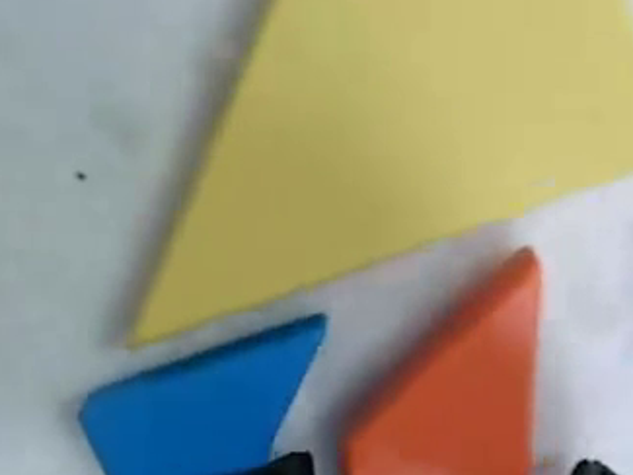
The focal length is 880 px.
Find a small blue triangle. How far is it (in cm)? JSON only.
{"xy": [203, 419], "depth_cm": 11.2}
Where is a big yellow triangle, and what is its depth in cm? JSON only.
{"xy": [435, 80], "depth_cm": 9.6}
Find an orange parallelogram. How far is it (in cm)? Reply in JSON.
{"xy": [452, 431], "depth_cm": 11.0}
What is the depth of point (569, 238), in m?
0.109
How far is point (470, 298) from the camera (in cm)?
11.1
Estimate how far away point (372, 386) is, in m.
0.116
